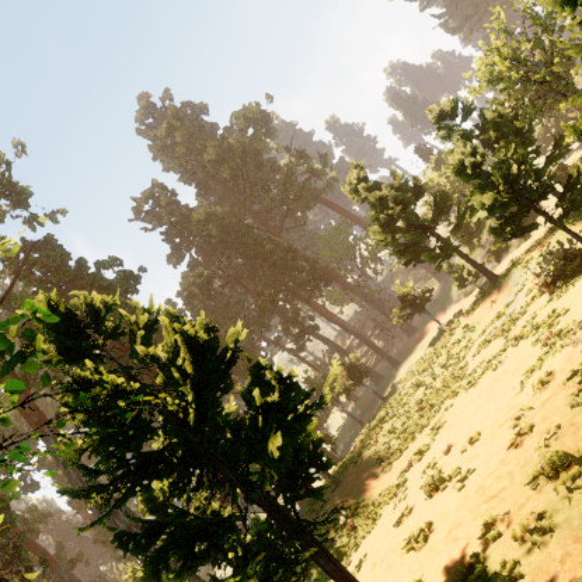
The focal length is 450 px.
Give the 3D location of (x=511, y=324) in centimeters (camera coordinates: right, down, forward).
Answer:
(898, 142, 1907)

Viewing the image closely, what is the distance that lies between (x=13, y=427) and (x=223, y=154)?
3954cm

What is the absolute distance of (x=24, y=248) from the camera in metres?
35.1

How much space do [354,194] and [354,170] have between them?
1.51 meters

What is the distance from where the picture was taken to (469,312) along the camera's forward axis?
27.5 metres

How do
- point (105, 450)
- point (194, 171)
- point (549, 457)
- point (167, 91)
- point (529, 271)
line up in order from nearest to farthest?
1. point (105, 450)
2. point (549, 457)
3. point (529, 271)
4. point (194, 171)
5. point (167, 91)

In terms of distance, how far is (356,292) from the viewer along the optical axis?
5213 cm

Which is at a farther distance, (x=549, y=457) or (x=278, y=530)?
(x=549, y=457)

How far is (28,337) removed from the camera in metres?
5.84

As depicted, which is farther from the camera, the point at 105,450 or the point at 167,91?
the point at 167,91

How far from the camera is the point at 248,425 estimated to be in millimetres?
6464

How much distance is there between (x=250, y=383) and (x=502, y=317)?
729 inches

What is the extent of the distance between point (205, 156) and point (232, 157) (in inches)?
184

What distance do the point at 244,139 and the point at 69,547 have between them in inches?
2570

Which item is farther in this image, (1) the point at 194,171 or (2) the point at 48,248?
(1) the point at 194,171

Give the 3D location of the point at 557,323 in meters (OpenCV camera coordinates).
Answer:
(8.21, 1.03, 14.49)

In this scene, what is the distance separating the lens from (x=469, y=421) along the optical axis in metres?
14.6

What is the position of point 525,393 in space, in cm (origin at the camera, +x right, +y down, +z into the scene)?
(620, 276, 1231)

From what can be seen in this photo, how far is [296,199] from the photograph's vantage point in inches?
2181

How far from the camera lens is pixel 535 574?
21.5 feet

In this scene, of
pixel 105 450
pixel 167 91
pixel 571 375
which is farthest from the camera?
pixel 167 91

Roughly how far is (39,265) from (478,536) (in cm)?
3393

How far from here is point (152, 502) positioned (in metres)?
11.8
